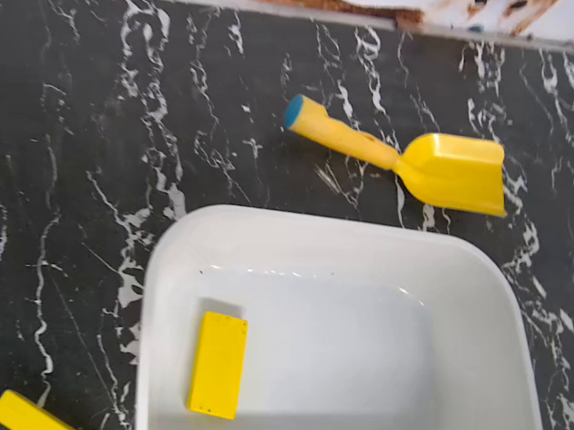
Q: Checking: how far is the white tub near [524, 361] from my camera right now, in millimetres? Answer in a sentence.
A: The range from the camera to the white tub near [524, 361] is 289 millimetres.
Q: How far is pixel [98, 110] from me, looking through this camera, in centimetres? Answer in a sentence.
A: Pixel [98, 110] lies at roughly 30.8 centimetres from the camera.
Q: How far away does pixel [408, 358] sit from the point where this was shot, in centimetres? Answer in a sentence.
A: In camera coordinates, pixel [408, 358] has a depth of 33.3 centimetres.
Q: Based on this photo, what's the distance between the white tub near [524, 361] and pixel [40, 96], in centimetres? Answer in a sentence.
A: The 3D distance between the white tub near [524, 361] and pixel [40, 96] comes to 36.2 centimetres.
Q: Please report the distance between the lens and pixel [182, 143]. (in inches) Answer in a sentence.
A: In this image, the depth of pixel [182, 143] is roughly 12.9 inches.
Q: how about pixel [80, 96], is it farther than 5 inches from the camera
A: Yes.
